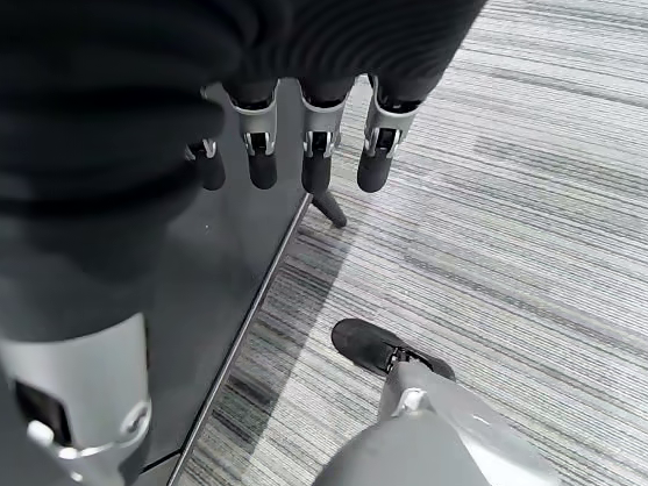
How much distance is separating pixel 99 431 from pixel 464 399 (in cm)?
26.4

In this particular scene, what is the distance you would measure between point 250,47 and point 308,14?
12 millimetres

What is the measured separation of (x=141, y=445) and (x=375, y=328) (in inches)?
19.50

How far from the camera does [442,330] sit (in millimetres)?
546

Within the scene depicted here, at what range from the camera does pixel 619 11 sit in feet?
1.975

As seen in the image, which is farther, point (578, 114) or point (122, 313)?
point (578, 114)

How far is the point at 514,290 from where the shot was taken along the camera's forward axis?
0.536 m

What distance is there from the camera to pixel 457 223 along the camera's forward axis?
583 mm

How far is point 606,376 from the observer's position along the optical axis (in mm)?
483

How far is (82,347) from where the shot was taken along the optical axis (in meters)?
0.062

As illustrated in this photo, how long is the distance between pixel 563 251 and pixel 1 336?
607 mm

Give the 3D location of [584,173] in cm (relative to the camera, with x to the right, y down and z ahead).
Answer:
(35.6, -9.3, 55.3)

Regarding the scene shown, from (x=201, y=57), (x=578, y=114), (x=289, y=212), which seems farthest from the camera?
(x=578, y=114)

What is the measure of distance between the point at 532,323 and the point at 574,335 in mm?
48

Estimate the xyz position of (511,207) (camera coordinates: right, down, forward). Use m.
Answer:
(0.268, -0.050, 0.567)

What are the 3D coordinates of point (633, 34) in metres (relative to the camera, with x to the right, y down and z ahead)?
(0.441, -0.298, 0.586)

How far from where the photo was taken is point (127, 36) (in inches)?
1.97

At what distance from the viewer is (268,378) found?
59.9 centimetres

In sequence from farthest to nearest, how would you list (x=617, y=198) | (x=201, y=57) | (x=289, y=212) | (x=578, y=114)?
(x=578, y=114) → (x=617, y=198) → (x=289, y=212) → (x=201, y=57)

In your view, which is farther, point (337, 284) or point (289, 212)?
point (337, 284)

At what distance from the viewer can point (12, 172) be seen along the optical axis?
0.155 feet

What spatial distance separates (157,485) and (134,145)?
423 millimetres
